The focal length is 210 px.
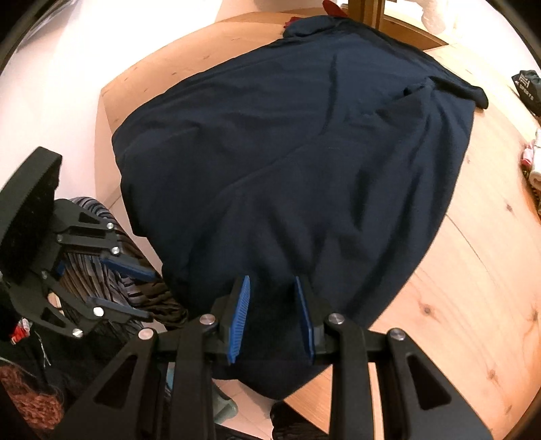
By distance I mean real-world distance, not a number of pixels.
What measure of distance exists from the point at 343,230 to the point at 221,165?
109mm

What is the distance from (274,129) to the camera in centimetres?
17.4

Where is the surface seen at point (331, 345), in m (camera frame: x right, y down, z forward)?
(0.023, 0.046, 0.067)

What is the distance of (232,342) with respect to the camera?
0.07 meters

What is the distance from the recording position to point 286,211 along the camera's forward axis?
147 millimetres

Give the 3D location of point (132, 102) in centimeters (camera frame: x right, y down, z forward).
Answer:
(-26.4, -23.3, 27.9)

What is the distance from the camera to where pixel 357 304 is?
12.1 cm

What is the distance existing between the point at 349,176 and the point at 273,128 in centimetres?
8.0

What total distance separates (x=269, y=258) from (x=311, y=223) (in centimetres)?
3.8

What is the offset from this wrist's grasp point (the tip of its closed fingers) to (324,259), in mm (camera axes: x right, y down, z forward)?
(35, -13, 6)

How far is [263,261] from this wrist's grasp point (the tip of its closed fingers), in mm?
16

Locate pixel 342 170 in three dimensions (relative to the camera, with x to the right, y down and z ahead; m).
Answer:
(0.058, -0.044, 0.158)

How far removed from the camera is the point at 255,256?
139 mm

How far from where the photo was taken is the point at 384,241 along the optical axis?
135mm

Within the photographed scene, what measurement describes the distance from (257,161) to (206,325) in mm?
130

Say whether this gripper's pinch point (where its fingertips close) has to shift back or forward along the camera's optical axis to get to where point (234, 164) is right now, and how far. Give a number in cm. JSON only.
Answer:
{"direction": "forward", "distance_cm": 3.5}

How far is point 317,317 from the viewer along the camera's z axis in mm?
80

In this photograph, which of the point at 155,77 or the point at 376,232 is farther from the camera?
the point at 155,77

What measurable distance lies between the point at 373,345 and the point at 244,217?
4.48 inches

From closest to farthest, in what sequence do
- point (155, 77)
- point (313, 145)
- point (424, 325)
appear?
1. point (424, 325)
2. point (313, 145)
3. point (155, 77)

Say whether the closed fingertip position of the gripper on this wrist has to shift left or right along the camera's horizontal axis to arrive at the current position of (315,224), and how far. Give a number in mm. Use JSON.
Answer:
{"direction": "right", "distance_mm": 30}

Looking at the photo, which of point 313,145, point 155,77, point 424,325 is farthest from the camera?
point 155,77

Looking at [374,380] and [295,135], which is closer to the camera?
[374,380]

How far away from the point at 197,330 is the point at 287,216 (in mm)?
98

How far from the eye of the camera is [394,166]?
15.1cm

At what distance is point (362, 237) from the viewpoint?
0.14 m

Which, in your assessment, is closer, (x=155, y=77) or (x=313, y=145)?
(x=313, y=145)
